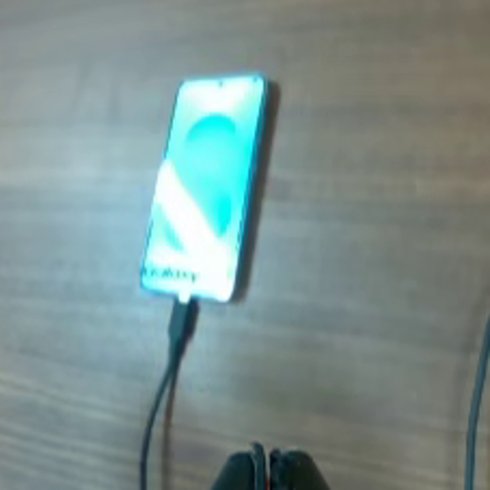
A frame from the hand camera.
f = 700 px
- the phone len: 6 in
